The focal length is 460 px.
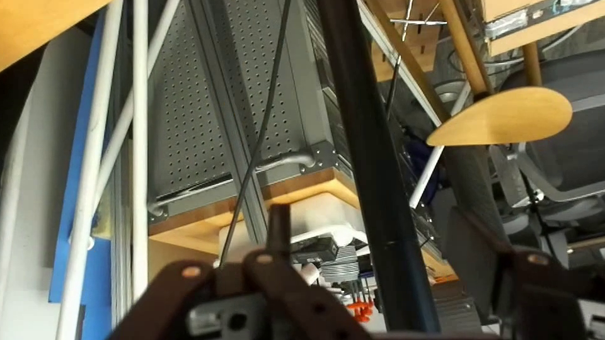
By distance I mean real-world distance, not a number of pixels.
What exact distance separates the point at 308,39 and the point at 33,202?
837mm

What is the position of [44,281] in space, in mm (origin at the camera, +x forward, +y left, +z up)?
(1157, 657, -283)

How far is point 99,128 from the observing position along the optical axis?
3.183 feet

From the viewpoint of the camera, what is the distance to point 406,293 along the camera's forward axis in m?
0.245

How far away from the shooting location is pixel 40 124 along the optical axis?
1.283 metres

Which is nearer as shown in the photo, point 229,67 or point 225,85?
point 225,85

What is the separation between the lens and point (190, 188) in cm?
111.8

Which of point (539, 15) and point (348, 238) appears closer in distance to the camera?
point (539, 15)

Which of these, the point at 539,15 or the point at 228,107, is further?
the point at 228,107

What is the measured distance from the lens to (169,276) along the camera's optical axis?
0.113m

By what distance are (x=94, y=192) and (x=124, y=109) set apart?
364 mm

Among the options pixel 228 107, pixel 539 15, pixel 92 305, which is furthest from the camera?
pixel 92 305

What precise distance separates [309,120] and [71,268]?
0.593 metres

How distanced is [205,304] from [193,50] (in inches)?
50.99

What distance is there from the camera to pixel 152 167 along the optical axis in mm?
1201

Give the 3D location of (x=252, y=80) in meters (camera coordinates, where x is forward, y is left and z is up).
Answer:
(1.176, 0.129, 0.230)

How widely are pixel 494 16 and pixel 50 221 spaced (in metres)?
1.160

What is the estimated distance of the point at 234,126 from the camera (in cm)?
101.8

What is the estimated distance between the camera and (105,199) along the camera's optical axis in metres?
1.253

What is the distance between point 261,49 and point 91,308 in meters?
0.793

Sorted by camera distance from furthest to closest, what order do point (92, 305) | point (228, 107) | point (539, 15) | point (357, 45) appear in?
point (92, 305) > point (228, 107) > point (539, 15) > point (357, 45)

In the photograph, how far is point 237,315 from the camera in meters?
0.092

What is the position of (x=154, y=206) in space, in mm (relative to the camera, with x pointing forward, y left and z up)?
(1146, 371, -92)
